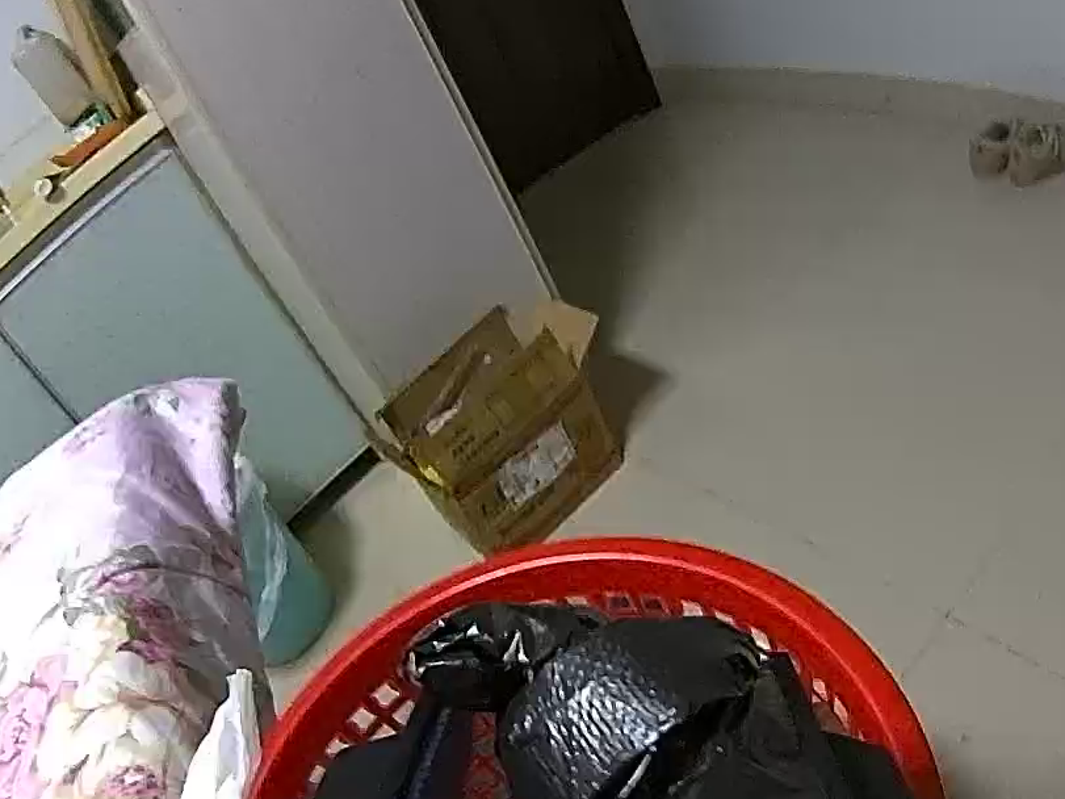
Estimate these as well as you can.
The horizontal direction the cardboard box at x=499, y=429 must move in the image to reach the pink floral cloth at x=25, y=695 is left.
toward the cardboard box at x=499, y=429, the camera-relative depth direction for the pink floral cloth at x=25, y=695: farther
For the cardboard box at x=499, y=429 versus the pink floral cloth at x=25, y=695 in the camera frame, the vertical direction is up.
